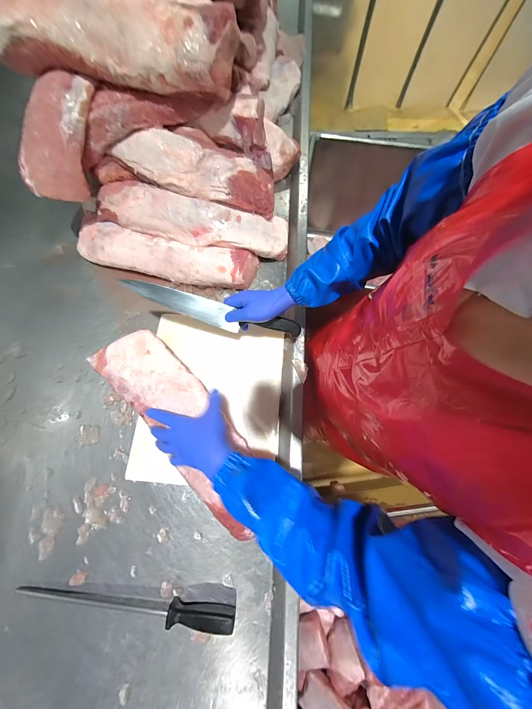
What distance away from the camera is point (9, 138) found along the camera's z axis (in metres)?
0.800

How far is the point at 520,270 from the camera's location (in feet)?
0.470

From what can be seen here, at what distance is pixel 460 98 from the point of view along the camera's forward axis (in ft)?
5.492

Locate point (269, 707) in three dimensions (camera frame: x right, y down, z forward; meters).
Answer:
(0.006, 0.609, 0.428)

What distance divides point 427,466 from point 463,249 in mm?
176

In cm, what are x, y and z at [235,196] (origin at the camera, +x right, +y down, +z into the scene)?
(-6.9, -36.1, 56.5)

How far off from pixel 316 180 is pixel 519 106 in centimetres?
115.9

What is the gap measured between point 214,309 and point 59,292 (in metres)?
0.452

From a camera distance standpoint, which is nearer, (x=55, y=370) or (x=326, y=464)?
(x=55, y=370)

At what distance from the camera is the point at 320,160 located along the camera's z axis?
105.0 cm

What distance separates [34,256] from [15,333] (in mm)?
225

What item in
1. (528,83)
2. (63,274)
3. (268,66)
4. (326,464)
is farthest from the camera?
(326,464)

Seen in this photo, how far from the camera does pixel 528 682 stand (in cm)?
14.6

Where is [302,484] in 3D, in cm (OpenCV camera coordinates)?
(4.8, 17.2, 32.7)

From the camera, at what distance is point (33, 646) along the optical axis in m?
0.445

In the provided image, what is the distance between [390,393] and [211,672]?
0.607 m

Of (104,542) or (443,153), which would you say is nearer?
(443,153)

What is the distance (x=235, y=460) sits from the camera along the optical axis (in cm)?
33.3

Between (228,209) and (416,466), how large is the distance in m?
0.606

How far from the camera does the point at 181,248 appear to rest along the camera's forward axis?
1.969 ft

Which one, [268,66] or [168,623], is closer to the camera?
[168,623]

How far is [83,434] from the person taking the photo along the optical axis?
542mm

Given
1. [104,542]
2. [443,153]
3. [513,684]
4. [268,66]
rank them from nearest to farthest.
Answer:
[513,684] → [443,153] → [104,542] → [268,66]
